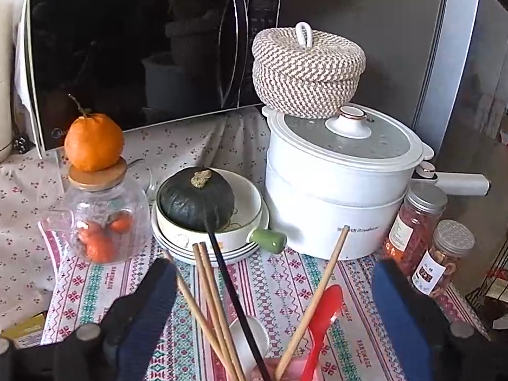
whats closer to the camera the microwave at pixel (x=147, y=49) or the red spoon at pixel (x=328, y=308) The red spoon.
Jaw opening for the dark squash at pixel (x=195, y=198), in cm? 10.2 cm.
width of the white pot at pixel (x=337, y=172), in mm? 200 mm.
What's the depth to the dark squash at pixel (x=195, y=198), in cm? 41.3 cm.
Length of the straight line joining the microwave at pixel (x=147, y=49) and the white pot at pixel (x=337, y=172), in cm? 33.8 cm.
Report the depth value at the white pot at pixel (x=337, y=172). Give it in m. 0.391 m.
